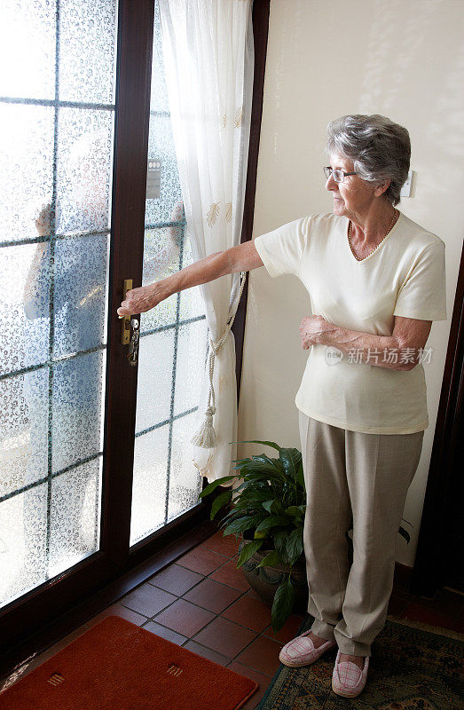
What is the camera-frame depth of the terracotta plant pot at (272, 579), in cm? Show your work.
Opposite edges: (241, 571), (305, 571)
Real size parallel to the image plane ≈ 23.6 cm
Size in the image = 305 - 241 = 64 px
Focal length ≈ 740 px
Distance from the camera = focal length × real size / size in the image = 740 × 23.6 / 64 = 272.9 cm
